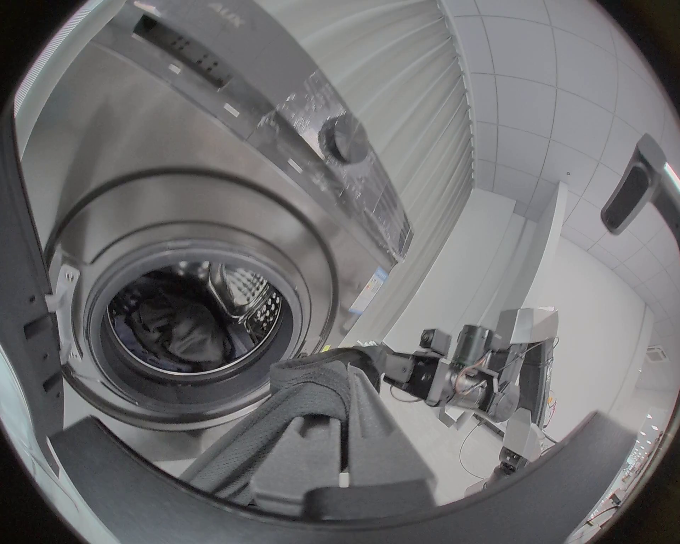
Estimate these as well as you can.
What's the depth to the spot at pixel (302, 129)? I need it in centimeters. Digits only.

14.8

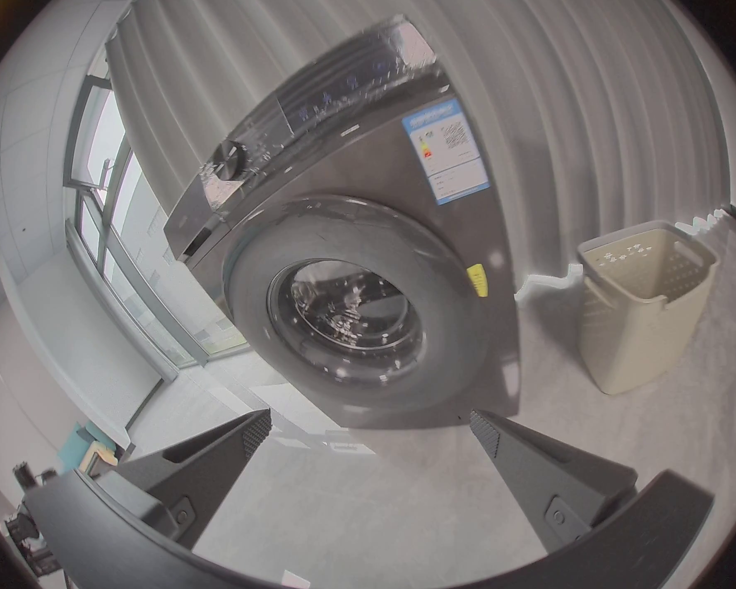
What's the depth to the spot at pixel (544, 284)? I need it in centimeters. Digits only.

79.7

